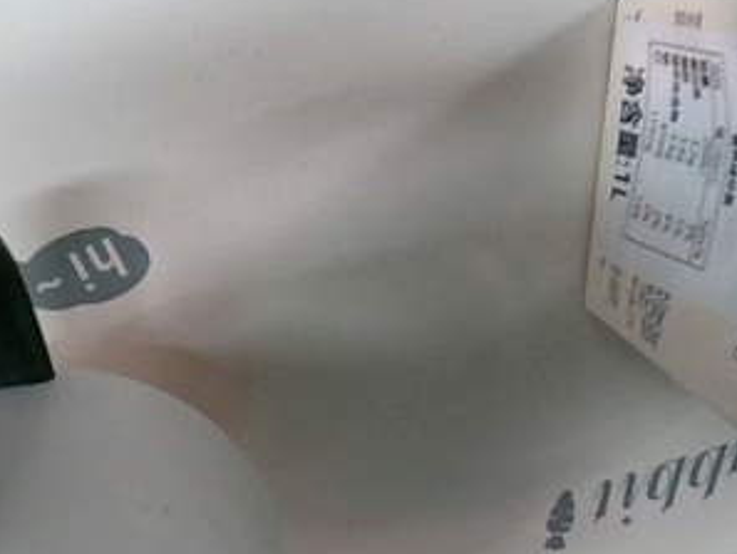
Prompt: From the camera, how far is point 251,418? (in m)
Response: 0.218 metres.

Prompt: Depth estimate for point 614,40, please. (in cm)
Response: 20.3 centimetres.

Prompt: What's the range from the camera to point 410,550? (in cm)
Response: 23.5 centimetres.

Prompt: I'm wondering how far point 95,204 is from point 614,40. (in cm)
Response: 11.2 centimetres.

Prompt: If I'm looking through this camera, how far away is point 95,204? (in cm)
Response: 19.7 centimetres.

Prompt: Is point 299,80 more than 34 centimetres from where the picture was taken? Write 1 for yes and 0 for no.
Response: 0

